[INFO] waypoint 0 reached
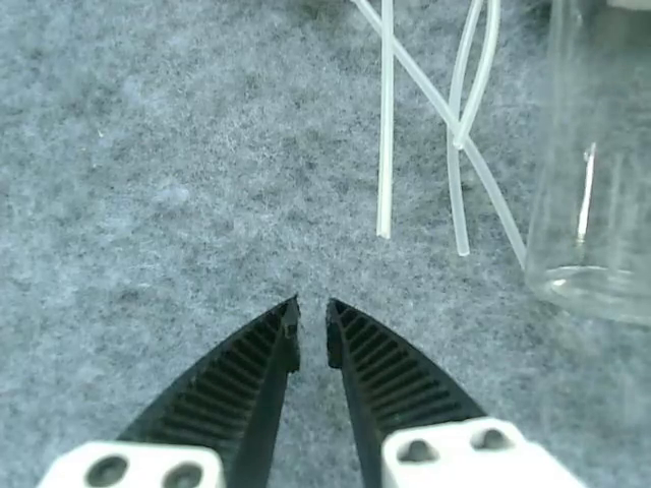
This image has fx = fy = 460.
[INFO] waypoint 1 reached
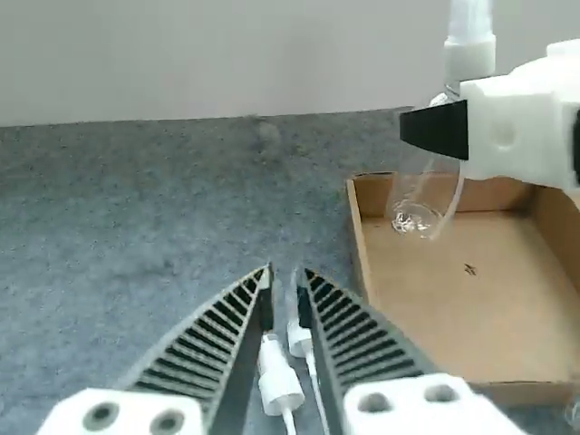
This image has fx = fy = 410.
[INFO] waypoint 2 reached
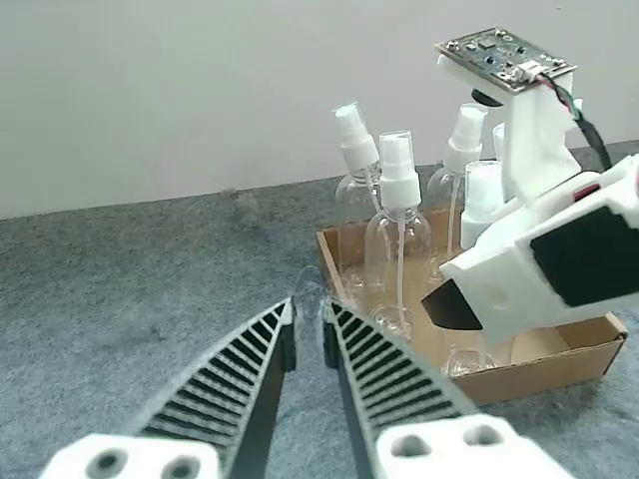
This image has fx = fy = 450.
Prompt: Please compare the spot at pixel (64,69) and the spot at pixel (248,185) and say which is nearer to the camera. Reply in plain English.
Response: The spot at pixel (64,69), by the look of it.

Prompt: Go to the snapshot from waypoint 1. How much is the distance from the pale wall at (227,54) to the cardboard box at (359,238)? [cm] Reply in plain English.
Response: roughly 24.1 cm

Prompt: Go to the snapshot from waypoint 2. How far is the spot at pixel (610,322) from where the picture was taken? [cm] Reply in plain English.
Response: 26.7 cm or so.

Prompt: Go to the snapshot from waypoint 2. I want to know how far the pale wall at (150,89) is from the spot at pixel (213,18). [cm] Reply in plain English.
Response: Straight line: 8.9 cm.

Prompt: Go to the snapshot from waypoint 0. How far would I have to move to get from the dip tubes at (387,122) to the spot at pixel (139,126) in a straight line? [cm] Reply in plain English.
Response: My estimate is 7.5 cm.

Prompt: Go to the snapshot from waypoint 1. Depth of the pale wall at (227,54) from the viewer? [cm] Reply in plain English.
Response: Looks like 39.5 cm.

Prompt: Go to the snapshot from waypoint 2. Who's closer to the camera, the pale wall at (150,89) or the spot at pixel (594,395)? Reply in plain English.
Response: The spot at pixel (594,395) sits closer.

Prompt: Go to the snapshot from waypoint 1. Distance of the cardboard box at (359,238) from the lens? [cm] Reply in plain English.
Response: Approximately 26.1 cm.

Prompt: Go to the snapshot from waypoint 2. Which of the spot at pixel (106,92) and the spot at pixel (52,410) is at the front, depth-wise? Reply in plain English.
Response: Looks like the spot at pixel (52,410).

